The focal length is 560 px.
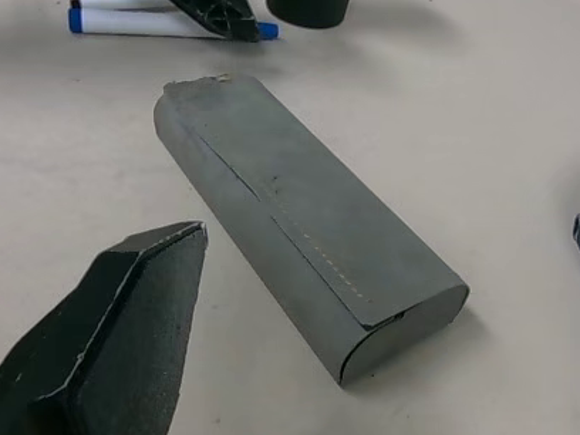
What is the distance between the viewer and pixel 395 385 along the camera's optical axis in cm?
18.7

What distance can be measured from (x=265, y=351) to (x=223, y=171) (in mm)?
72

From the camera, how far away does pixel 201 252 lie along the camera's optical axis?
0.106m

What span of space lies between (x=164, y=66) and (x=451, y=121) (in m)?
0.169

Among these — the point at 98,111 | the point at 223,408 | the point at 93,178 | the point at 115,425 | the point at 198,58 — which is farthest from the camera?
the point at 198,58

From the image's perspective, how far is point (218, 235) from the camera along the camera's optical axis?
22.7 centimetres

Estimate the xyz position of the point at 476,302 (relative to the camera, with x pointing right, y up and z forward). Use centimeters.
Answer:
(7.4, -3.3, 22.0)

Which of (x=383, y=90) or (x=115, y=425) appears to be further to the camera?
(x=383, y=90)

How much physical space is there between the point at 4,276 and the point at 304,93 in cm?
18.6

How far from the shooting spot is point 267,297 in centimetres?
20.7

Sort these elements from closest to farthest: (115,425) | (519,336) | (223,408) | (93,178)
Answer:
(115,425), (223,408), (519,336), (93,178)

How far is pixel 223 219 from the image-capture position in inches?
8.96

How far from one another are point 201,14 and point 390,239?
0.670ft

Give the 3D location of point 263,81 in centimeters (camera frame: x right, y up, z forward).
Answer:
(-1.5, 7.9, 32.4)

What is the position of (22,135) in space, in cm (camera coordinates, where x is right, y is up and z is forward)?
(-12.0, 3.7, 25.7)

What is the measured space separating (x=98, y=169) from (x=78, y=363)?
0.196 meters

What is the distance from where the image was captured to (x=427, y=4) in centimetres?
45.9

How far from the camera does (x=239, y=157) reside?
222 millimetres

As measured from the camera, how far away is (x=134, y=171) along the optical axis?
249 millimetres

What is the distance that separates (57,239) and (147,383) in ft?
0.497

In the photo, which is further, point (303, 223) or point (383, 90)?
point (383, 90)

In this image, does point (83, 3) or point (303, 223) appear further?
point (83, 3)

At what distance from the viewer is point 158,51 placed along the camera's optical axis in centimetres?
33.1
